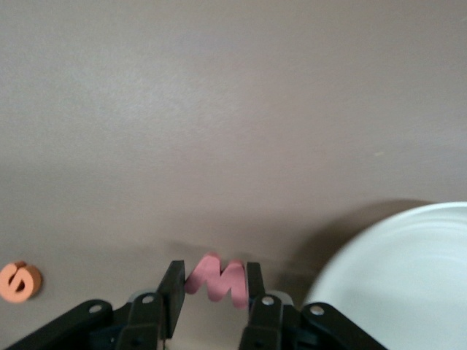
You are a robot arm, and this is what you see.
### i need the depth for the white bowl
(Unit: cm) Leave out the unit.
19.0

